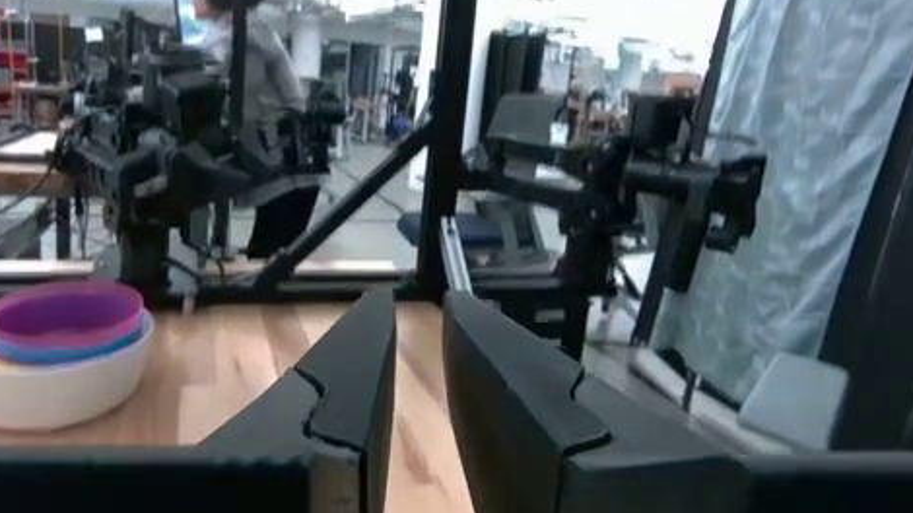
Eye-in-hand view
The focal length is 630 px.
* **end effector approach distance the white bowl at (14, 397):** 27.7 centimetres
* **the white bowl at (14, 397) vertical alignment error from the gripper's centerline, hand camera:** 21.5 centimetres down
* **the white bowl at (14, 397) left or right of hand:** left
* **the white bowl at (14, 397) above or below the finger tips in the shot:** below
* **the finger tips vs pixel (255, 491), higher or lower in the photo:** higher
